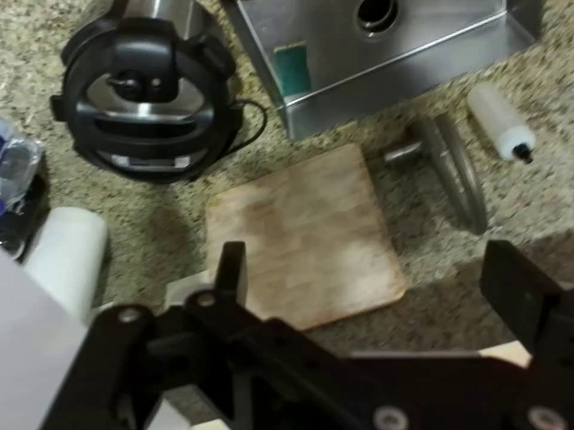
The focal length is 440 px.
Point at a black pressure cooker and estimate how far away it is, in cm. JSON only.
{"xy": [144, 101], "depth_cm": 56.3}
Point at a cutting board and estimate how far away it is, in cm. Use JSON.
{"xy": [301, 226], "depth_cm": 91.1}
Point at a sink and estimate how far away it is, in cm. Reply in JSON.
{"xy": [353, 101], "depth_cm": 98.1}
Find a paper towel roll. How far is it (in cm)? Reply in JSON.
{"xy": [70, 248], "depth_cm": 96.7}
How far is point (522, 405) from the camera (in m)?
0.074
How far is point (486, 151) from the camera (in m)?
0.935
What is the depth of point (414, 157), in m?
0.933
